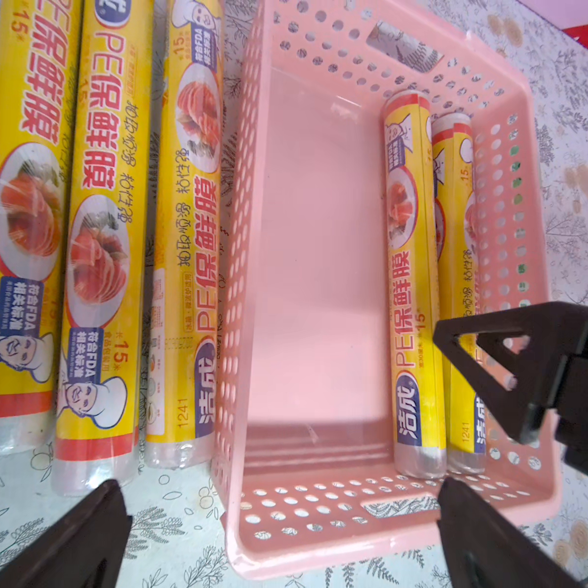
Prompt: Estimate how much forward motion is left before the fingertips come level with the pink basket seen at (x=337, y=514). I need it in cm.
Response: 5.5 centimetres

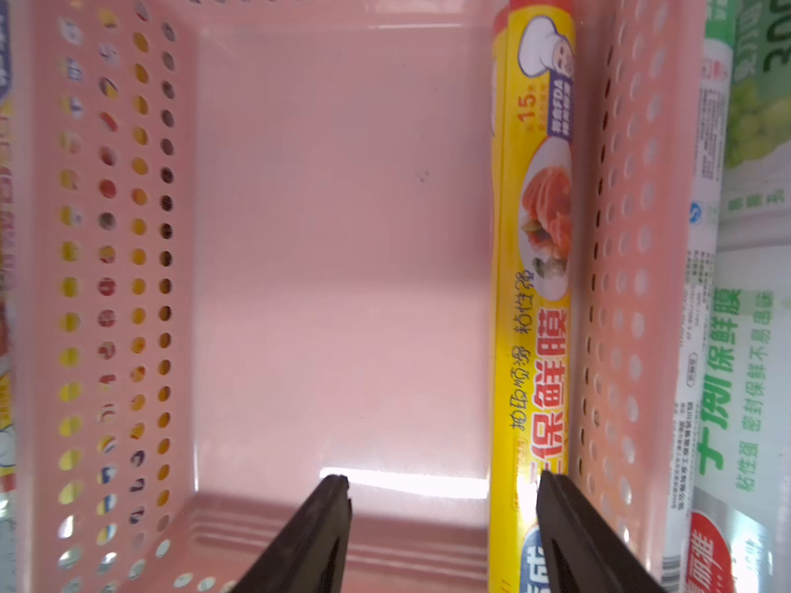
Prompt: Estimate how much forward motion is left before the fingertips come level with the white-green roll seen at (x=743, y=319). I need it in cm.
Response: 7.1 centimetres

